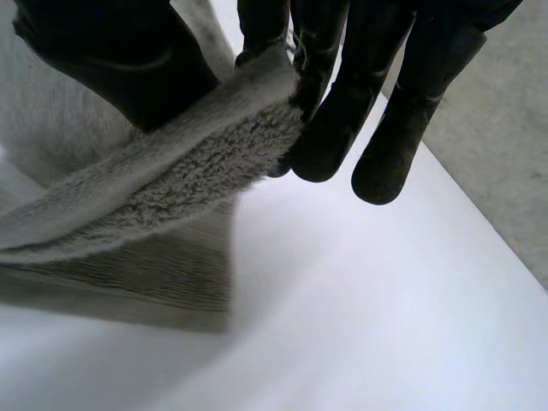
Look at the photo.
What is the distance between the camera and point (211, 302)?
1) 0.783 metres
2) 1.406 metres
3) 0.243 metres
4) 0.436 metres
3) 0.243 metres
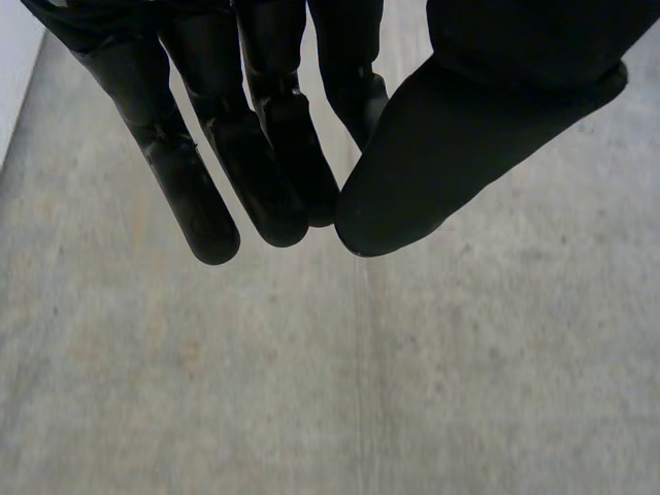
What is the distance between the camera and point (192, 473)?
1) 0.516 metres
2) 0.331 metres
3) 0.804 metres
1) 0.516 metres
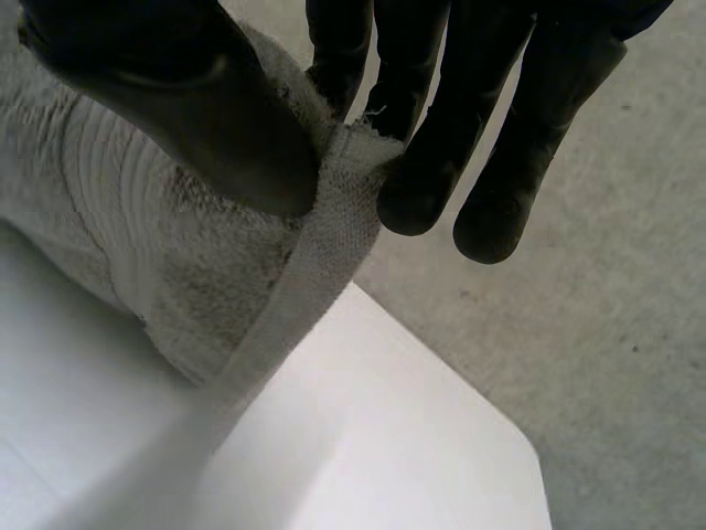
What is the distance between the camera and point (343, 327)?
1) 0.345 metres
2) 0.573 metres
2) 0.573 metres
